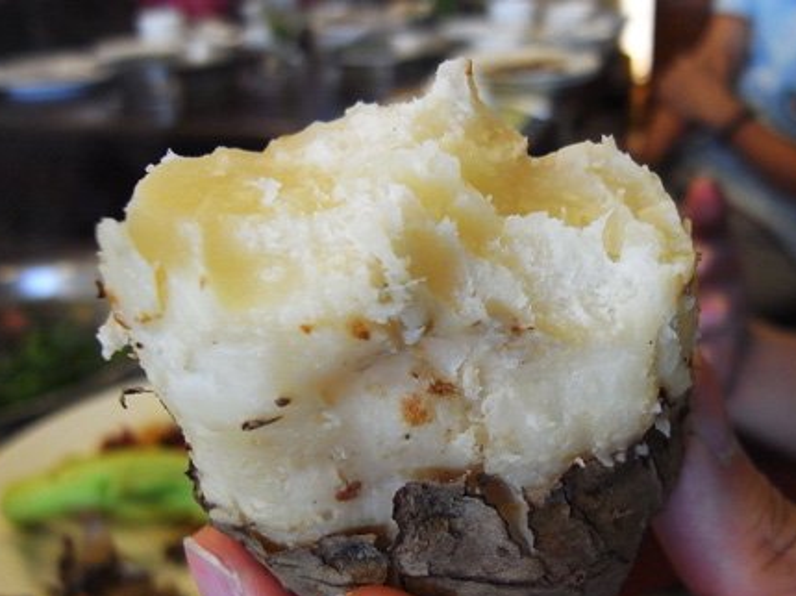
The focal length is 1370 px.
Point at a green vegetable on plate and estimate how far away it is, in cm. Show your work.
Position in the image: (110, 489)
Endpoints: (2, 496), (191, 484)
Size in pixels = sqrt((191 - 2)**2 + (496 - 484)**2) = 189 px
Real size ~ 5.5 cm
Depth = focal length * real size / size in pixels = 1370 * 5.5 / 189 = 39.9 cm
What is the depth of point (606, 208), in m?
0.23
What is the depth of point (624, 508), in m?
0.23
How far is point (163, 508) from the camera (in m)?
0.40
